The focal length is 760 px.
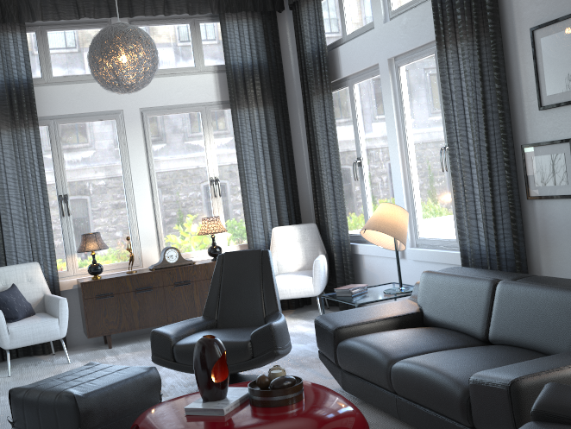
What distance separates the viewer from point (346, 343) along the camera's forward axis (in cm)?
414

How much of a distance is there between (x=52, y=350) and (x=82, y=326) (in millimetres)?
409

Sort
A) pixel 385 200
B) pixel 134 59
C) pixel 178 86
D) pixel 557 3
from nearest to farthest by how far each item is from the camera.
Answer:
pixel 557 3
pixel 134 59
pixel 385 200
pixel 178 86

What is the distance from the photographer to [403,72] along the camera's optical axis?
5.87 meters

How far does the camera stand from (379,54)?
6064 millimetres

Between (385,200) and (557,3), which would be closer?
(557,3)

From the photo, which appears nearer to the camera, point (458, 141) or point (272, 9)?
point (458, 141)

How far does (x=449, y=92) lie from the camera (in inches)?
197

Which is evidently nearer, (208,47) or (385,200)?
(385,200)

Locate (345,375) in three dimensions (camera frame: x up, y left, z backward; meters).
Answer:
(-0.88, -0.33, -4.22)

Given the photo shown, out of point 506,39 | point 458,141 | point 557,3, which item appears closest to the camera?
point 557,3

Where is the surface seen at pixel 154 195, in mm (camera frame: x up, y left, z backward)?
(178, 1224, -7112)

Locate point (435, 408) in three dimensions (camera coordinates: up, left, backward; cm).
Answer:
(-84, -64, -332)

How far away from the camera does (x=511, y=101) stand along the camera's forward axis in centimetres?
463

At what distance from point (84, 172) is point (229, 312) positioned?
2.61 metres

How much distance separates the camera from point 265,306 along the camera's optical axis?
495 cm

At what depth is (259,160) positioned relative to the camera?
24.0 feet

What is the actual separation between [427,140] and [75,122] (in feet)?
10.5

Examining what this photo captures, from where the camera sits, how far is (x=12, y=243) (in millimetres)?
6586

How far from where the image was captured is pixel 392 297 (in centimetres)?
499

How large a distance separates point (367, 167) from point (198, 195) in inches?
66.4

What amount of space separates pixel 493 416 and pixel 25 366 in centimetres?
443

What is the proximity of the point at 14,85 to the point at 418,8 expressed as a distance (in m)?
3.50
